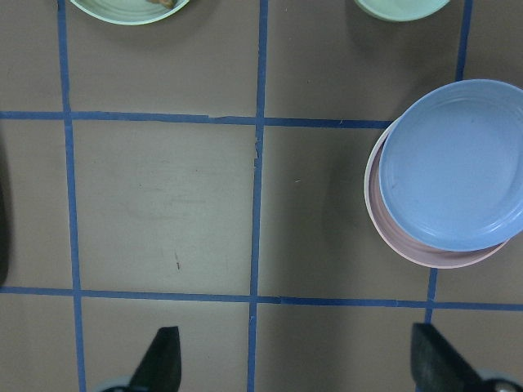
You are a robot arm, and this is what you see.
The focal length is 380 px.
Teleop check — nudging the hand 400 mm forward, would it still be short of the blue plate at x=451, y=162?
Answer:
nope
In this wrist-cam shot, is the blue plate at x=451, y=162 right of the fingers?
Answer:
yep
